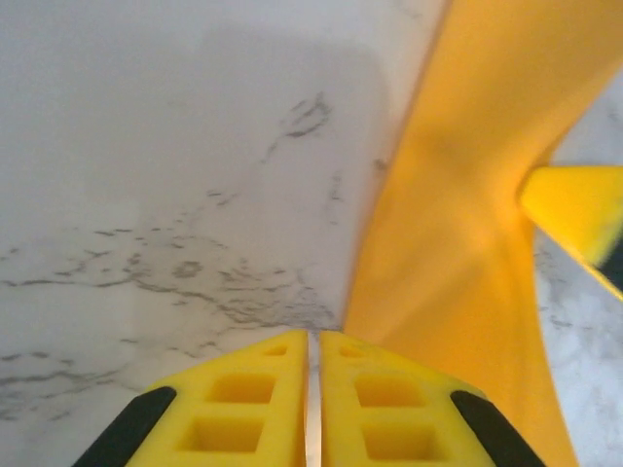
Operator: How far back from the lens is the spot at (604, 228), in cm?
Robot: About 12cm.
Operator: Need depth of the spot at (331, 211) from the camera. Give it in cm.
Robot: About 10cm.
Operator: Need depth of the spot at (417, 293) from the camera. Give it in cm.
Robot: About 13cm.
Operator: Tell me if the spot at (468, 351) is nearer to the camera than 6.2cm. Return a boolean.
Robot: False
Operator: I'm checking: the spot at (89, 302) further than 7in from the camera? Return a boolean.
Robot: False
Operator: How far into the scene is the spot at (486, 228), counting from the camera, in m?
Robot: About 0.14m.
